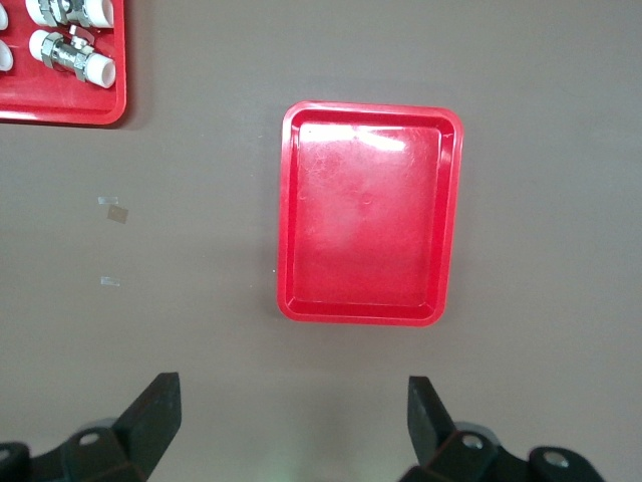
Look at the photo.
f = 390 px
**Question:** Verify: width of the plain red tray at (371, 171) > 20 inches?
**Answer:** no

